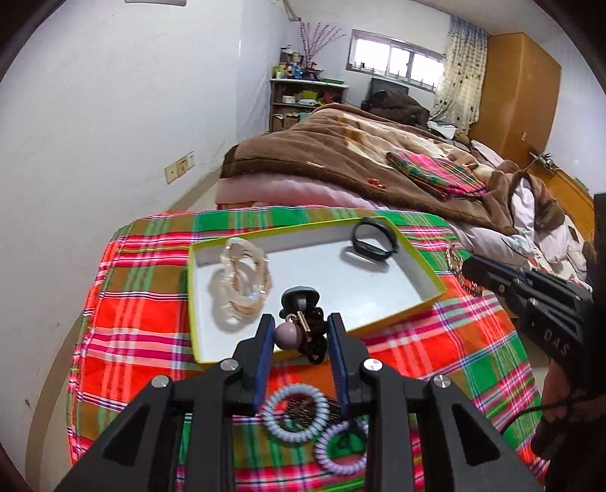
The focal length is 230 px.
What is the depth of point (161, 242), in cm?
29.5
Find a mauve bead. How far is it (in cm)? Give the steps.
Pixel: (287, 337)
Edge pixels: (288, 321), (288, 350)
Apparent size = 350 - 321 = 29 px
Physical size ≈ 1.4 cm
Depth = focal length · physical size / apparent size = 230 · 1.4 / 29 = 11.1 cm
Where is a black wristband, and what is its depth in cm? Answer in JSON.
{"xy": [363, 248], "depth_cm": 30.9}
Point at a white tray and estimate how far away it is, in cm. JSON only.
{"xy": [373, 296], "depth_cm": 26.4}
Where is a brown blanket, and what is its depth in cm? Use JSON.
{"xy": [339, 145], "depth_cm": 63.1}
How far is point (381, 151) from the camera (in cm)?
79.9
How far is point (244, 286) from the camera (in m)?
0.227
